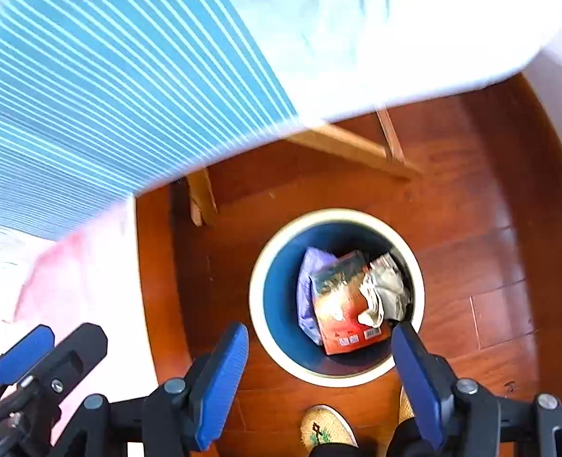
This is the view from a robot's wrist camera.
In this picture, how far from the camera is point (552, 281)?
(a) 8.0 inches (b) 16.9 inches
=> b
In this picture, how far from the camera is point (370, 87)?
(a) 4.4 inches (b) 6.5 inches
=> a
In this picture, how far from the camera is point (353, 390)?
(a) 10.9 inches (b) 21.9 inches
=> b
